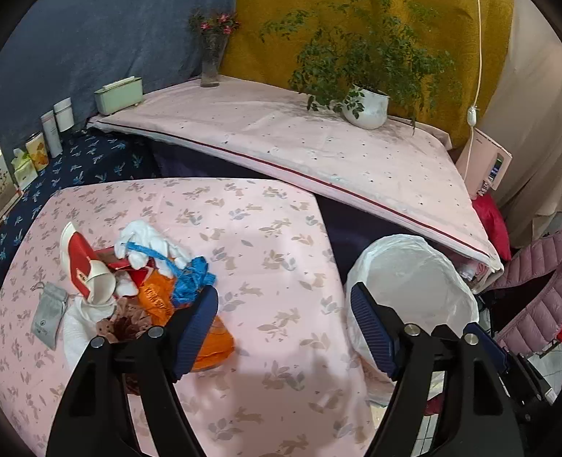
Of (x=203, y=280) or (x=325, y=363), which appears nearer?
(x=325, y=363)

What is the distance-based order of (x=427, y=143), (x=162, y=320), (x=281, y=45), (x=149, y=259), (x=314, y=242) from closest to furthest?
(x=162, y=320)
(x=149, y=259)
(x=314, y=242)
(x=427, y=143)
(x=281, y=45)

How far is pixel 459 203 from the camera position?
1.476 ft

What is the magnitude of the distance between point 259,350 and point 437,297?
1.132ft

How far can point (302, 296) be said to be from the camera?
0.27 m

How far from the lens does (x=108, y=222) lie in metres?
0.31

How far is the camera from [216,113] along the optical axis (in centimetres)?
59.7

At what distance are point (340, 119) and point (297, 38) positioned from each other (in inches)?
18.16

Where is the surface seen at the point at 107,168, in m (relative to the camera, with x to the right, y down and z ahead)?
(-0.551, -0.188, 0.531)

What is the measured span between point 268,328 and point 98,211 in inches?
14.65

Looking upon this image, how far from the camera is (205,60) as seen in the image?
2.655 feet

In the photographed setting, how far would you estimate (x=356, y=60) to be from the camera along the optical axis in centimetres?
53.7

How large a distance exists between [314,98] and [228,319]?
63.4 centimetres

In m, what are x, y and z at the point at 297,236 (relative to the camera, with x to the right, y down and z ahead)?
(0.025, 0.012, 0.341)

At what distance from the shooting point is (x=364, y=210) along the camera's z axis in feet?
1.31

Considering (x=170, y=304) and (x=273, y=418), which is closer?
(x=273, y=418)

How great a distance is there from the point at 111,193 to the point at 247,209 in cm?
29.9

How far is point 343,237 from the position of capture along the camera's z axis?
517 millimetres

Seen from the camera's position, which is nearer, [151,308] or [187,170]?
[151,308]

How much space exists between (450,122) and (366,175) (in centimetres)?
65.9

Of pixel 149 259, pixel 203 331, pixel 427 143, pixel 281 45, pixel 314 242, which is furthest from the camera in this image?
pixel 281 45

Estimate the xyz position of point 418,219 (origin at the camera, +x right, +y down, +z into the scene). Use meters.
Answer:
(0.262, -0.017, 0.368)

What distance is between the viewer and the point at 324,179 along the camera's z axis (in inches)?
16.04
